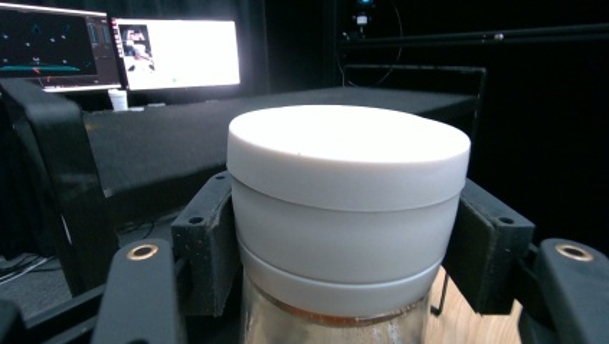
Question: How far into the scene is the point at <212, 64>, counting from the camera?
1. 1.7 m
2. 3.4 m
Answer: 1. 1.7 m

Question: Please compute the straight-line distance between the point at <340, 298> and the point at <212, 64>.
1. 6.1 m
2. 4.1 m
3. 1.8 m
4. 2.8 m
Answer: 3. 1.8 m

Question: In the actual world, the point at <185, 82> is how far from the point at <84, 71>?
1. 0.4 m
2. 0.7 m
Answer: 1. 0.4 m

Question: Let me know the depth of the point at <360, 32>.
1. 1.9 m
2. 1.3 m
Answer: 2. 1.3 m

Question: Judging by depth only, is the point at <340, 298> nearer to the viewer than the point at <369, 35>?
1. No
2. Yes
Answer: 2. Yes

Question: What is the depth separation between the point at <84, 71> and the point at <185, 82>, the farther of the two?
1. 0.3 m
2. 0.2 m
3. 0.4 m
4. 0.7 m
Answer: 1. 0.3 m

